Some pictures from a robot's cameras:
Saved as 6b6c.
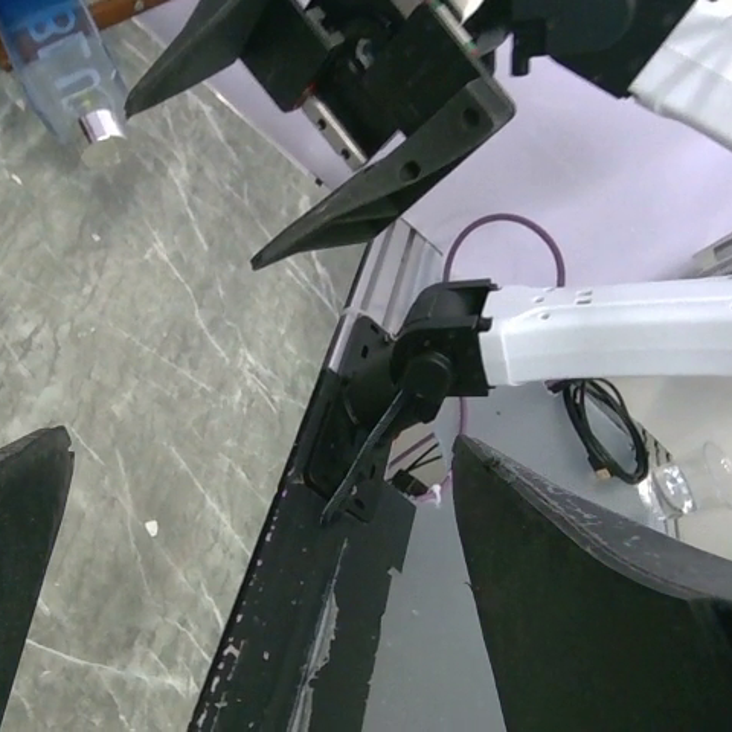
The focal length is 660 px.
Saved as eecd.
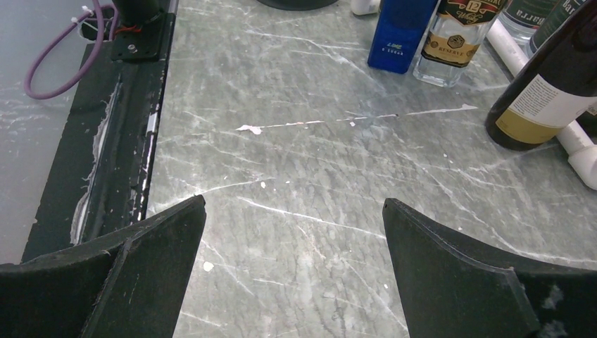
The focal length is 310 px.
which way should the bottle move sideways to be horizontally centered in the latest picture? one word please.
left
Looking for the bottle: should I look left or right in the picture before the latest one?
left
